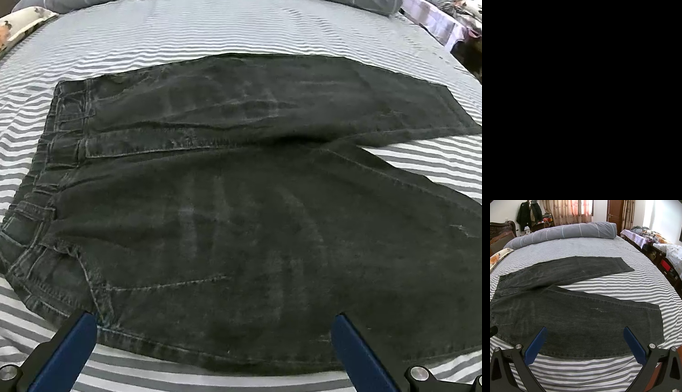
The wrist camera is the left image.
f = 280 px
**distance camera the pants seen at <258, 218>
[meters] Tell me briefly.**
The camera is separated from the pants seen at <258, 218> by 0.254 m.

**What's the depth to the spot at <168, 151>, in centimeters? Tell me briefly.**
Looking through the camera, the spot at <168, 151> is about 28.7 cm away.

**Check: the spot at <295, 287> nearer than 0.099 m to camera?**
no

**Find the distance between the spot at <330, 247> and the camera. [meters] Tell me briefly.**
The estimated depth of the spot at <330, 247> from the camera is 0.241 m.

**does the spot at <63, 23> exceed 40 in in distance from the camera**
no

